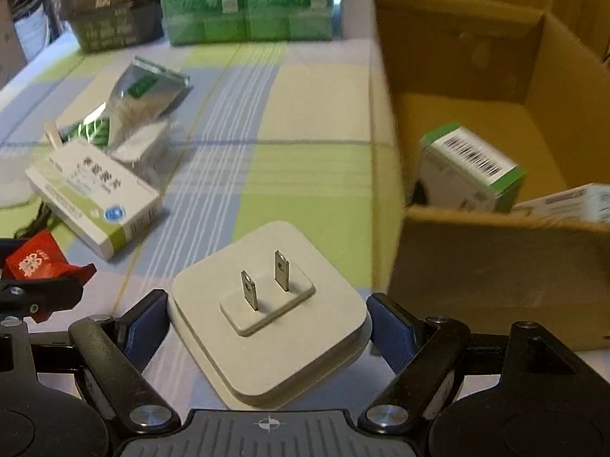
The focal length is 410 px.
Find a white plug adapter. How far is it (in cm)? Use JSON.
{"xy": [264, 314], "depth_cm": 11.3}
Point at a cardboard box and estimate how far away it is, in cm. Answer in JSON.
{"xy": [505, 71], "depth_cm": 39.3}
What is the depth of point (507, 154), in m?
0.361
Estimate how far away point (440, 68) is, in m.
0.411
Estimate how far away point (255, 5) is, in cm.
53.3
